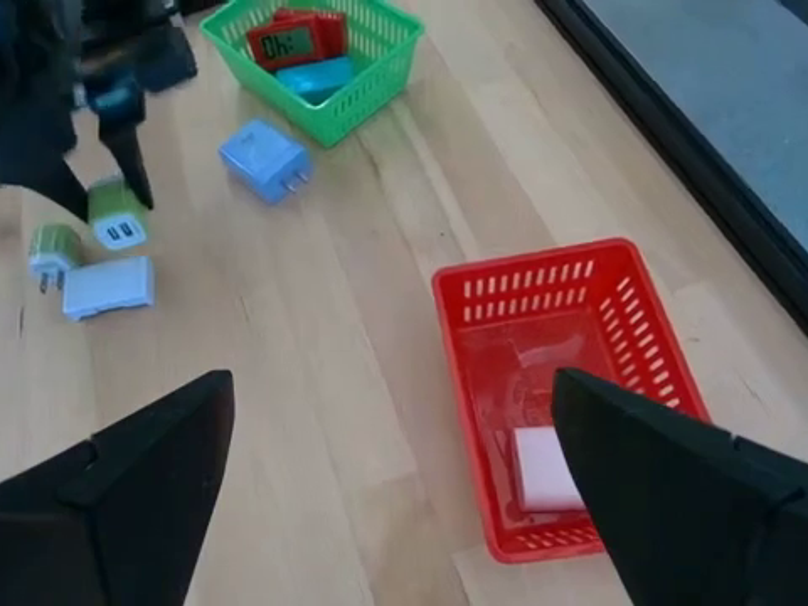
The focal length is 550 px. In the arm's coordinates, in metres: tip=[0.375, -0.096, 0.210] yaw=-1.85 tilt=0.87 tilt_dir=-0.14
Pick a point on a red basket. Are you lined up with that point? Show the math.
Red basket: pixel (527, 359)
Spot straight below the gripper: (431, 525)
Offset right in the picture ≈ 0.064 m
Offset up in the picture ≈ 0.094 m
Picture right, in the arm's axes = (cos(yaw), sin(yaw)) = (cos(-1.85), sin(-1.85)) = (-0.276, -0.961)
Picture up, in the arm's axes = (-sin(yaw), cos(yaw)) = (0.961, -0.276)
Move = offset right × picture right + offset up × picture up = 0.064 × (-0.276, -0.961) + 0.094 × (0.961, -0.276) = (0.073, -0.087) m
Target = tip + move = (0.375, -0.096) + (0.073, -0.087) = (0.448, -0.183) m
Length of the move = √(0.073² + (-0.087)²) = 0.114 m
Lined up (within 0.02 m)? 0.114 ≥ 0.02, so no
